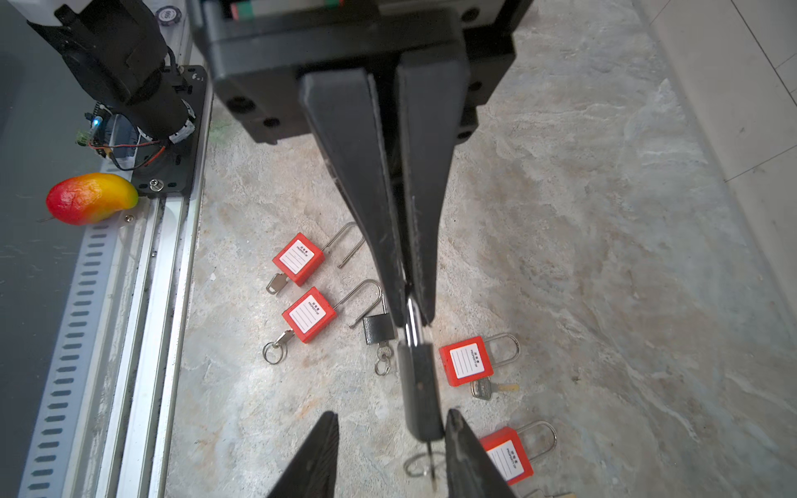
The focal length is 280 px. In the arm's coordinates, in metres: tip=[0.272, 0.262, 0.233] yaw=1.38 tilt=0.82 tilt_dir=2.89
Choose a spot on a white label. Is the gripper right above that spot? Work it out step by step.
White label: pixel (504, 459)
Going straight down, the gripper lands at: (369, 393)
Offset right in the image ≈ 0.131 m
Offset up in the image ≈ -0.055 m
Image right, in the arm's axes = (cos(yaw), sin(yaw)) = (cos(1.38), sin(1.38)) = (0.190, 0.982)
Image up, in the arm's axes = (-sin(yaw), cos(yaw)) = (-0.982, 0.190)
Move = offset right × image right + offset up × image up = 0.131 × (0.190, 0.982) + (-0.055) × (-0.982, 0.190) = (0.079, 0.118) m
New position = tip + move = (0.272, 0.262) + (0.079, 0.118) = (0.351, 0.380) m
Distance to move = √(0.079² + 0.118²) = 0.142 m
Lined up (within 0.02 m)? 0.142 ≥ 0.02, so no
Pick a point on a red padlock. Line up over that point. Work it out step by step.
Red padlock: pixel (469, 365)
Going straight down, the gripper lands at: (369, 393)
Offset right in the image ≈ 0.104 m
Offset up in the image ≈ 0.024 m
Image right, in the arm's axes = (cos(yaw), sin(yaw)) = (cos(1.38), sin(1.38)) = (0.190, 0.982)
Image up, in the arm's axes = (-sin(yaw), cos(yaw)) = (-0.982, 0.190)
Move = offset right × image right + offset up × image up = 0.104 × (0.190, 0.982) + 0.024 × (-0.982, 0.190) = (-0.004, 0.107) m
New position = tip + move = (0.272, 0.262) + (-0.004, 0.107) = (0.268, 0.369) m
Distance to move = √((-0.004)² + 0.107²) = 0.107 m
Already lined up (within 0.02 m)? 0.107 ≥ 0.02, so no
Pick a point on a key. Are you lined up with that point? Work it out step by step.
Key: pixel (482, 388)
Going straight down, the gripper lands at: (369, 393)
Offset right in the image ≈ 0.124 m
Offset up in the image ≈ 0.003 m
Image right, in the arm's axes = (cos(yaw), sin(yaw)) = (cos(1.38), sin(1.38)) = (0.190, 0.982)
Image up, in the arm's axes = (-sin(yaw), cos(yaw)) = (-0.982, 0.190)
Move = offset right × image right + offset up × image up = 0.124 × (0.190, 0.982) + 0.003 × (-0.982, 0.190) = (0.021, 0.122) m
New position = tip + move = (0.272, 0.262) + (0.021, 0.122) = (0.293, 0.384) m
Distance to move = √(0.021² + 0.122²) = 0.124 m
Lined up (within 0.02 m)? 0.124 ≥ 0.02, so no
